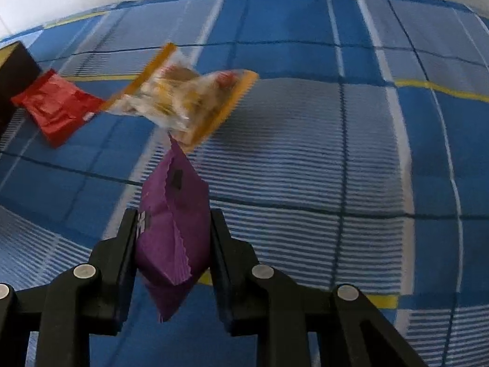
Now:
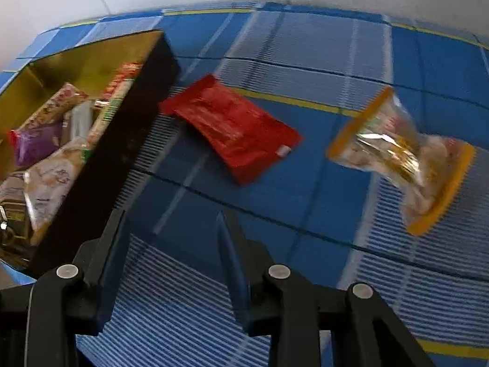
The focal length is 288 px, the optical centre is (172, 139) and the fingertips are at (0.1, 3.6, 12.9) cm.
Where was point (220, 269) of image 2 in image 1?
[32, 210]
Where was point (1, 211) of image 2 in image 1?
out of view
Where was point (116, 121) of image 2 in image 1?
out of view
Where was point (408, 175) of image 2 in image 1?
[170, 110]
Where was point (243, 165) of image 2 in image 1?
[55, 131]
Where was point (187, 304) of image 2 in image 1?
[10, 240]
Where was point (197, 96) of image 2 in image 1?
[37, 88]
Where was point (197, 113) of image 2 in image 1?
[34, 100]
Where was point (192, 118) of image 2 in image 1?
[30, 104]
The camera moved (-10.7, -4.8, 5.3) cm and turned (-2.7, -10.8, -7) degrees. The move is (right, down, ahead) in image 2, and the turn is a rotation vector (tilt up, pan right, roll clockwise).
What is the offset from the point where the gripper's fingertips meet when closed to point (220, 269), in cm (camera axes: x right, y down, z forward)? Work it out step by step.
In image 1: (32, 210)
Lens distortion: too large to triangulate
Estimated depth ≈ 17.0 cm
Right of the camera ≈ 3.0 cm
Down from the camera ≈ 8.3 cm
From the fingertips = (right, down, depth) - fingertips = (3.0, 8.3, 17.0) - (0.1, 3.6, 12.9) = (2.9, 4.7, 4.1) cm
Is that point where the fingertips would close? no
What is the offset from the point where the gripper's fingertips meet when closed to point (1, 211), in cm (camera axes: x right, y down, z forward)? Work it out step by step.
In image 1: out of view, so can't triangulate
Estimated depth ≈ 23.4 cm
Right of the camera ≈ -16.4 cm
Down from the camera ≈ 6.9 cm
From the fingertips = (right, down, depth) - fingertips = (-16.4, 6.9, 23.4) - (0.1, 3.6, 12.9) = (-16.5, 3.3, 10.5) cm
Is that point where the fingertips would close? no
